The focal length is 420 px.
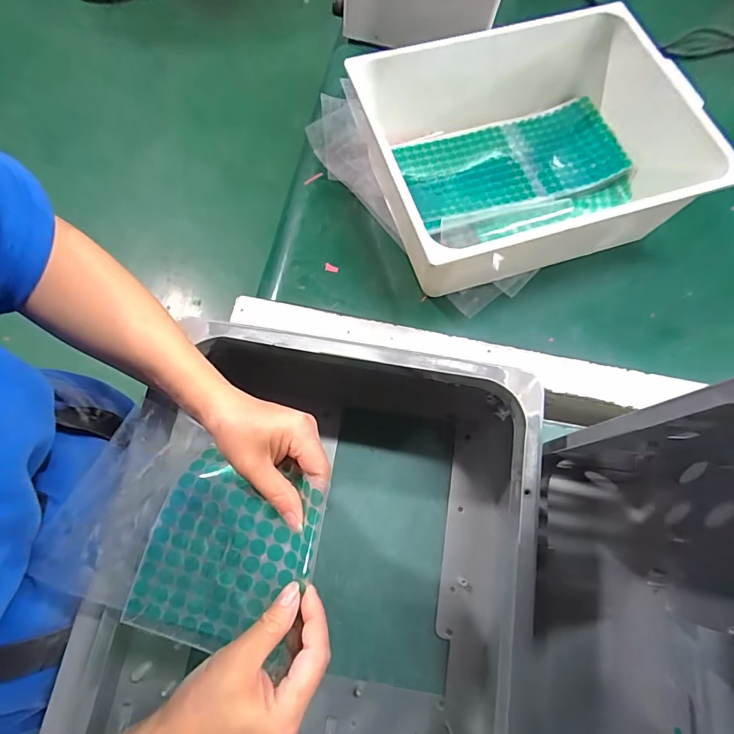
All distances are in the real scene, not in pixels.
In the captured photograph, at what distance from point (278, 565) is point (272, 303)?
12.34 inches

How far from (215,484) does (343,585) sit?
0.213 meters

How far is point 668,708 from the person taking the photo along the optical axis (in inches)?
14.78

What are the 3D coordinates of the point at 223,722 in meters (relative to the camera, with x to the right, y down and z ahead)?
(-0.076, 0.189, 0.216)

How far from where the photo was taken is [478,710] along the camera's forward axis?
390 millimetres

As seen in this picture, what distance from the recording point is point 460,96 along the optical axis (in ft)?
1.852

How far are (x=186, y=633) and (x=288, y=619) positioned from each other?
0.273 feet

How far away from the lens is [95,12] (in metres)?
1.863

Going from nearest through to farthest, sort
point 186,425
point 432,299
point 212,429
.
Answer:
1. point 212,429
2. point 186,425
3. point 432,299

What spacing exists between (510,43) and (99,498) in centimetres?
66.2

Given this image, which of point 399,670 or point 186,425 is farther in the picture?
point 399,670

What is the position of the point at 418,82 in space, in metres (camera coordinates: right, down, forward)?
(0.064, -0.350, 0.536)

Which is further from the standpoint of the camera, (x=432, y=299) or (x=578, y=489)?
(x=432, y=299)

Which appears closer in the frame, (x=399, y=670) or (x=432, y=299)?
(x=399, y=670)

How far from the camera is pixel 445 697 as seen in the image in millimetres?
394

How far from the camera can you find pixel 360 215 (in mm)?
561

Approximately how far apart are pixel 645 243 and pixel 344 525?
0.519m

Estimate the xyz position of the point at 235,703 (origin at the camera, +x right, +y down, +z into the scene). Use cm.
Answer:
(-7.2, 18.3, 22.0)

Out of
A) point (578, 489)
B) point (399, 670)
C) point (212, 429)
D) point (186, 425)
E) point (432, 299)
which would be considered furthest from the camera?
point (432, 299)

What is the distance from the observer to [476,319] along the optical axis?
0.514m

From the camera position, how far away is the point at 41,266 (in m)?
0.286

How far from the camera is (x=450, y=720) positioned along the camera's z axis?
38.8 centimetres

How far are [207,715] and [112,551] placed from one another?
127 millimetres
